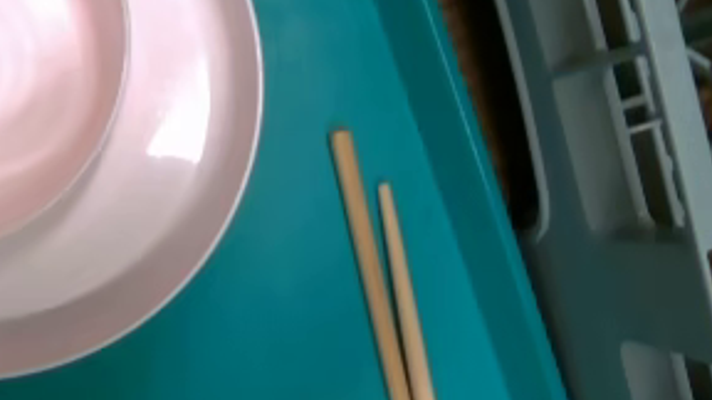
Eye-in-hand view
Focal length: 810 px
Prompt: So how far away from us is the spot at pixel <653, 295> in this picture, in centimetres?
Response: 23.2 centimetres

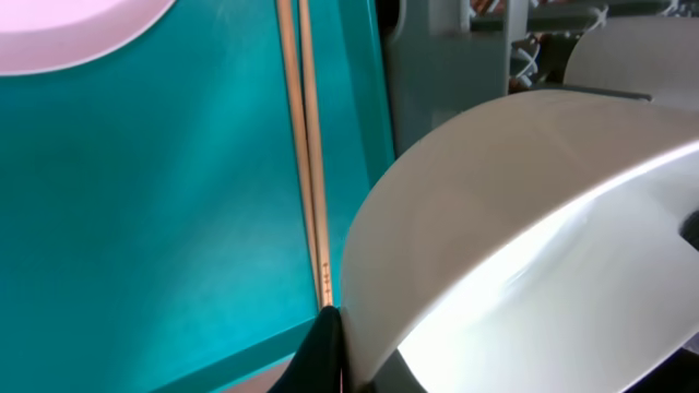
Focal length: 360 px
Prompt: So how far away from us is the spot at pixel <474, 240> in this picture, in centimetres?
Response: 6.4 centimetres

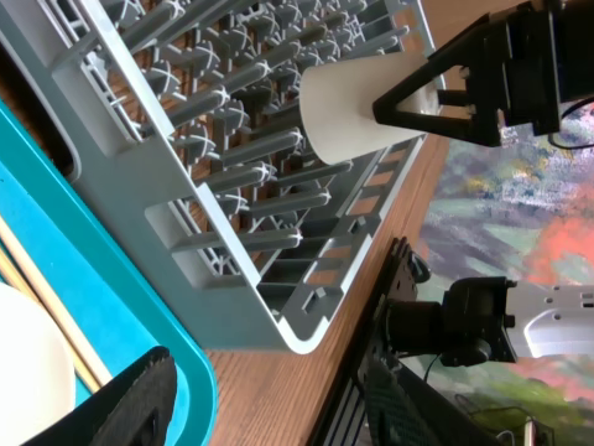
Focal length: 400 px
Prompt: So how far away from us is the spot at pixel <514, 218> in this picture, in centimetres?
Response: 100.5 centimetres

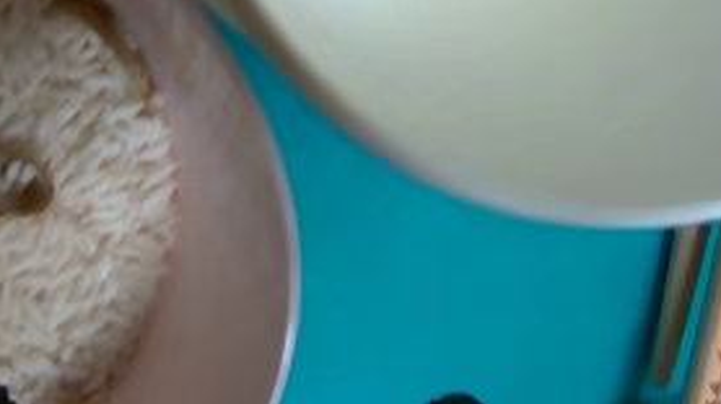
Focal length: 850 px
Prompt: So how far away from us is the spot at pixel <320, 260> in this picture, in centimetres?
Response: 16.4 centimetres

